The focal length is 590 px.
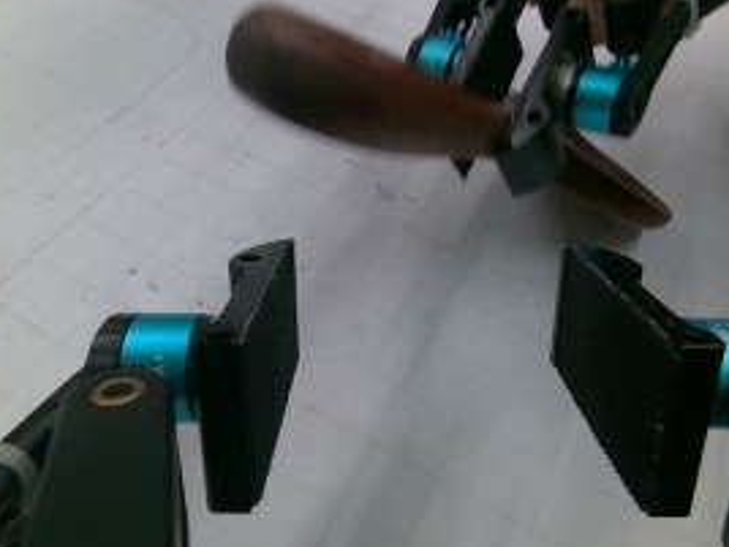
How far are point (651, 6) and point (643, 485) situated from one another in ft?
0.355

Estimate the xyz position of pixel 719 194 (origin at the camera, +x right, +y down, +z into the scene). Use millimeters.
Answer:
(154, -34, 253)

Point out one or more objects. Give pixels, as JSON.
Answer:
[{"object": "spoon", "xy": [365, 88]}]

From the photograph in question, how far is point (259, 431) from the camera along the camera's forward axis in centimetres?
8.0

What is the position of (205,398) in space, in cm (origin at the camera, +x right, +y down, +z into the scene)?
(-2.0, 1.6, 7.4)

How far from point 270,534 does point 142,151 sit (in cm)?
15.0

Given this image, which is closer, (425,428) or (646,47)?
(646,47)

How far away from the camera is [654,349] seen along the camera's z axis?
7.3 cm

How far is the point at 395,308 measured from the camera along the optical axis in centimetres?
19.8

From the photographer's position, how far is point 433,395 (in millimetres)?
180

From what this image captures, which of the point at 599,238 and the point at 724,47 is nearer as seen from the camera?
the point at 599,238

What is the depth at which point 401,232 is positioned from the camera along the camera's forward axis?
21.8 cm

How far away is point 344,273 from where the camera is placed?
204 mm

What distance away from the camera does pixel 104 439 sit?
5.9 cm

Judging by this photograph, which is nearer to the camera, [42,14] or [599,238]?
[599,238]

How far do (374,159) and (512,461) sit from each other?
128 mm

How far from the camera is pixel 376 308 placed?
19.7 cm

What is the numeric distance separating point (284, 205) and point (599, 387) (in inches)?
6.00
